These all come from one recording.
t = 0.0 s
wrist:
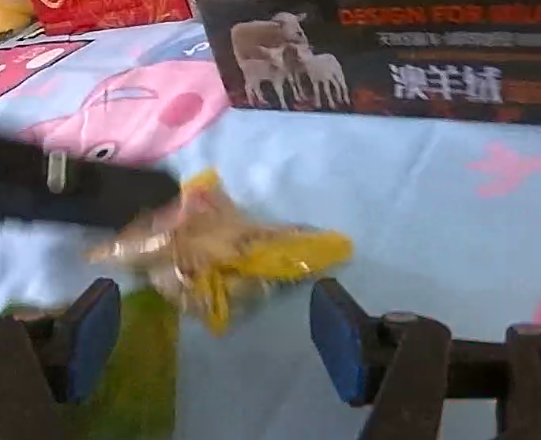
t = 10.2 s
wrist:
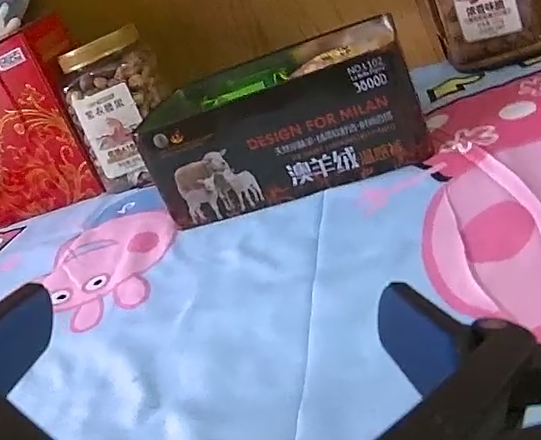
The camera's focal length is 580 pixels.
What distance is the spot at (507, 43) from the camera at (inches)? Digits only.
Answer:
19.2
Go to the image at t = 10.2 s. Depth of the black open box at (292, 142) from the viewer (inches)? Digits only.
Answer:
15.6
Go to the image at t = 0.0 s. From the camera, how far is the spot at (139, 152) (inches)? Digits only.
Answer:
11.8
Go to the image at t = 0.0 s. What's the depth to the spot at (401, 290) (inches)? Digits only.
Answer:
7.2
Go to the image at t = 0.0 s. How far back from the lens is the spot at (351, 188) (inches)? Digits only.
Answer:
9.0
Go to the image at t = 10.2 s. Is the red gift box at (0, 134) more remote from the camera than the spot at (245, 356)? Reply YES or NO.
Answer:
YES
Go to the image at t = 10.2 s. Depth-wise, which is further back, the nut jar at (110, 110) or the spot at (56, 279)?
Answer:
nut jar at (110, 110)
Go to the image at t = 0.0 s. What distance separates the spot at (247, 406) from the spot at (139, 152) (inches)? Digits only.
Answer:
6.8
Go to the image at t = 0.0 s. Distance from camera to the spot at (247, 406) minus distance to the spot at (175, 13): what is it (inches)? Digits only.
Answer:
-12.3
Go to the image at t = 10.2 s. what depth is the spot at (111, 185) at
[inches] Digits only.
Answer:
23.2
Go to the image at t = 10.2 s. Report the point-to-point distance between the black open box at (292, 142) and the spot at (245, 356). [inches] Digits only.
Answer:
6.4
